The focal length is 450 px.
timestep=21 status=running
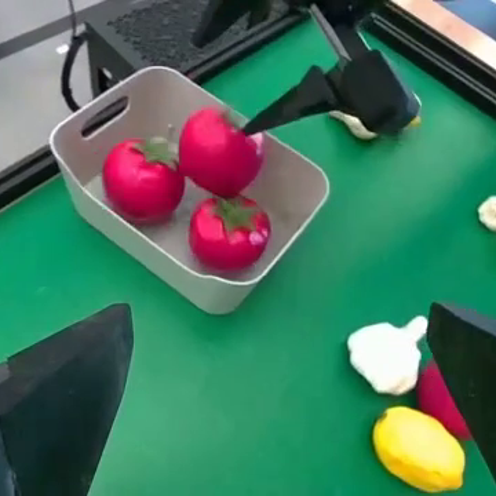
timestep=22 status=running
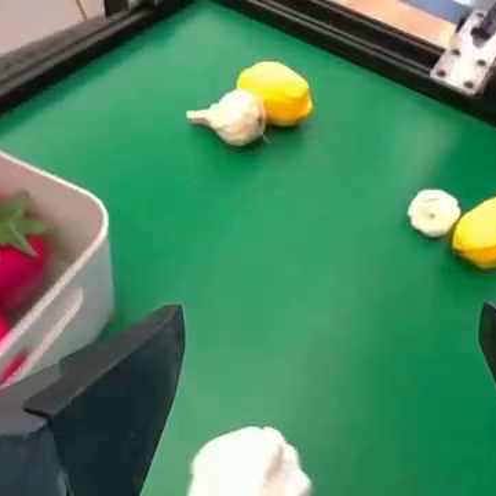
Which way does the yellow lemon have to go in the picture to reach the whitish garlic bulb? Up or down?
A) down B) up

A

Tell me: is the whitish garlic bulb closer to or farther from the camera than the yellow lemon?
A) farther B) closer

B

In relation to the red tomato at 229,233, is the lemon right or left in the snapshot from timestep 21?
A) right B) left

A

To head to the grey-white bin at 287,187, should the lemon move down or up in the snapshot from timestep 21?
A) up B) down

A

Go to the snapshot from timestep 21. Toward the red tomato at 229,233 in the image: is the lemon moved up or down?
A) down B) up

B

